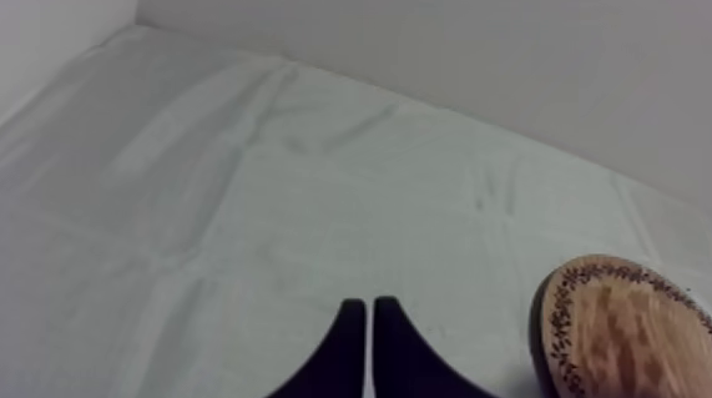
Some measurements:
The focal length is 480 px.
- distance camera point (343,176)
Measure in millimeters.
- about 482 mm
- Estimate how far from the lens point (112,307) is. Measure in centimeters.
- about 30.1 cm
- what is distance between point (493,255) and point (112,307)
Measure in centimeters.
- about 32.9 cm
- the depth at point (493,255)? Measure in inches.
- about 17.2 in
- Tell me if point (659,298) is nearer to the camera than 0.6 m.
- yes
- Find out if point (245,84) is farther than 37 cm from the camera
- yes
